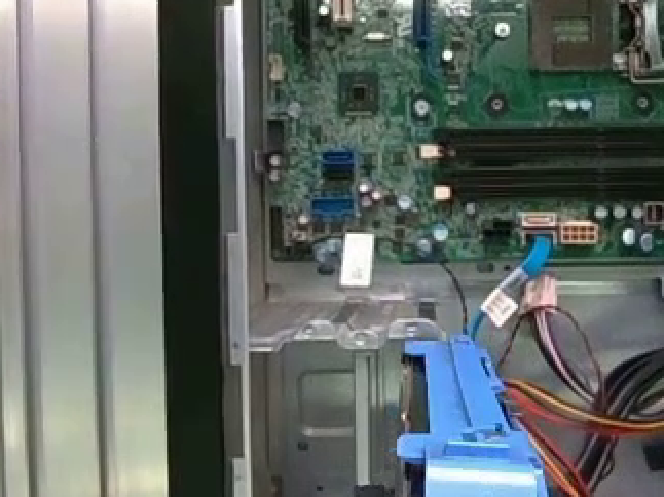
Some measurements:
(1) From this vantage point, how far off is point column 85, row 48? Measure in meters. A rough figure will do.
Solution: About 0.45 m.
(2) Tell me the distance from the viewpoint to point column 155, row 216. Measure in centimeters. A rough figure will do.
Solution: About 45 cm.
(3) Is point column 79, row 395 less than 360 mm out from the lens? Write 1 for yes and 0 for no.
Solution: 0
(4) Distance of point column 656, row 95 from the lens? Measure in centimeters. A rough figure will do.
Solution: About 40 cm.
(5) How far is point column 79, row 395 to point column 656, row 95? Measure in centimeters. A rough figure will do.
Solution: About 35 cm.
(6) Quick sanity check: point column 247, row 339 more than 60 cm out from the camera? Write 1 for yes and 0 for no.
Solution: 0
